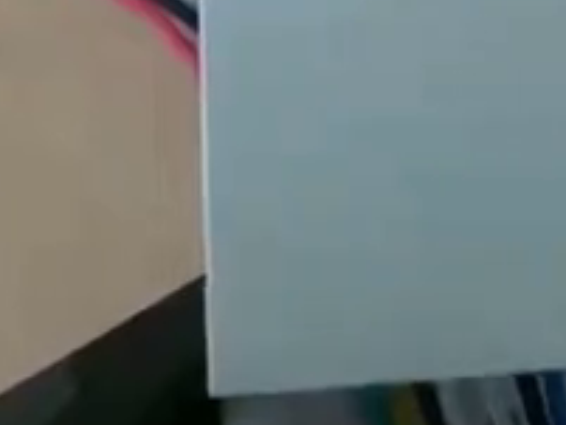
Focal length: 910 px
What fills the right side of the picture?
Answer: A flat, pale grey-blue panel.
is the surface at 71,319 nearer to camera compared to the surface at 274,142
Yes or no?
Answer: No
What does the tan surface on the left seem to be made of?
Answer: It looks like wood or a wood-like board.
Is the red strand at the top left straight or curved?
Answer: It is slightly curved.
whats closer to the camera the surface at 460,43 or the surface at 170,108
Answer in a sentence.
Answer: The surface at 460,43 and the surface at 170,108 differ in depth, and the closer of them is the surface at 460,43.
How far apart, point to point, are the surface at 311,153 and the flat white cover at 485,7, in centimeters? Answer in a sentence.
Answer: The segment joining the surface at 311,153 and the flat white cover at 485,7 has a length of 2.0 centimeters.
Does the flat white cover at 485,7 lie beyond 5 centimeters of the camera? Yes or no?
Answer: Yes
